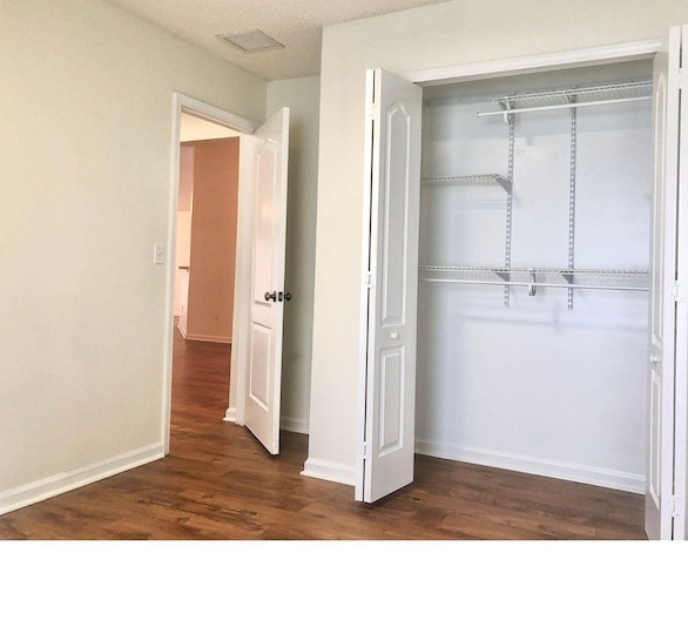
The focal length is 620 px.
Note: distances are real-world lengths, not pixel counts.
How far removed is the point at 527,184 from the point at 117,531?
2.98 meters

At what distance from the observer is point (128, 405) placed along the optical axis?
12.0 ft

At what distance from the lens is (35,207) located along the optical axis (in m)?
3.05

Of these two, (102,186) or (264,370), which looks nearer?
(102,186)

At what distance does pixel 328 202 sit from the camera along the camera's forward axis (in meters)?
3.63

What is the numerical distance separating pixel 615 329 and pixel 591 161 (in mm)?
997

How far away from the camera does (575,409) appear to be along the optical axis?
144 inches

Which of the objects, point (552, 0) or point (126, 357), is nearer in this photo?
point (552, 0)

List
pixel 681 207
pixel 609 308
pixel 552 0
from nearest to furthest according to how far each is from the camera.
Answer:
pixel 681 207 < pixel 552 0 < pixel 609 308

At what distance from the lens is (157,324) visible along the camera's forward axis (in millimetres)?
3861

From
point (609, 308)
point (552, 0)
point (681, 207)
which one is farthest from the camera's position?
point (609, 308)

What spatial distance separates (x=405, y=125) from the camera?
325 cm

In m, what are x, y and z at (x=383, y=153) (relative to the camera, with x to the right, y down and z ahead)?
(0.19, -0.79, 3.06)

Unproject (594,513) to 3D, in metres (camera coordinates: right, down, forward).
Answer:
(1.26, 1.00, 3.08)

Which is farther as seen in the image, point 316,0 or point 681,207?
point 316,0

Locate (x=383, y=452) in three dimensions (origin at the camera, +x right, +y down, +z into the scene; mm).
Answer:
(203, 716, 3183)

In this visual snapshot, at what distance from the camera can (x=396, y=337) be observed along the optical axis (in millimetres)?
3239

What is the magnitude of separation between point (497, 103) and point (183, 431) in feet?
10.2

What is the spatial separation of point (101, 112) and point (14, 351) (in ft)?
4.48

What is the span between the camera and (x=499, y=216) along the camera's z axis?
3.93m

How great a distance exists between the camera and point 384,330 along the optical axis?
10.3 feet

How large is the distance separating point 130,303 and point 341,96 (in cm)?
171

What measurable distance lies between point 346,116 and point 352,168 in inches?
11.9
